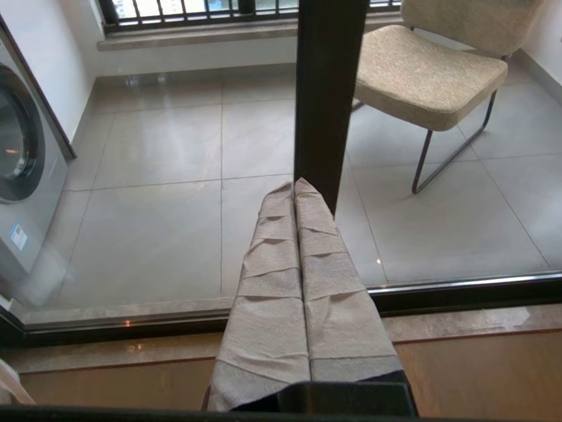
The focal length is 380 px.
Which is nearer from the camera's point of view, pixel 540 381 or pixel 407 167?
pixel 540 381

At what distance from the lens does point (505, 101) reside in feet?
5.501

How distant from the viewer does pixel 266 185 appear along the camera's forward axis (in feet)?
4.483

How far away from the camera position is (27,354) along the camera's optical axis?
1106 millimetres

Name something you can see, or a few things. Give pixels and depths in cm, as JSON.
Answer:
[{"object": "wood floor", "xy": [499, 374], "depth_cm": 103.8}]

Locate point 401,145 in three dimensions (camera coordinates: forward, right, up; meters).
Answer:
(1.524, 0.475, 0.250)

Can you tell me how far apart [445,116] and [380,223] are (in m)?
0.387

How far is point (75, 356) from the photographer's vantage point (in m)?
1.099

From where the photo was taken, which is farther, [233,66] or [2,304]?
[233,66]

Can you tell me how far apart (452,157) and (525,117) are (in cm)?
42.1

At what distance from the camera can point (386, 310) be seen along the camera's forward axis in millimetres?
1138

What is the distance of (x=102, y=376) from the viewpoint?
1.052m

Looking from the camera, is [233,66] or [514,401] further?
[233,66]

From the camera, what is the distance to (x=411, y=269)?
1.194m

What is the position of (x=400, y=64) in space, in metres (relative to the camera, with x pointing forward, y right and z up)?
(1.311, 0.403, 0.491)

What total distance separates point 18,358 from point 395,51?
5.169 feet

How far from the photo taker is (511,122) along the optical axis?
5.197ft

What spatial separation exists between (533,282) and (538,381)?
0.268 meters
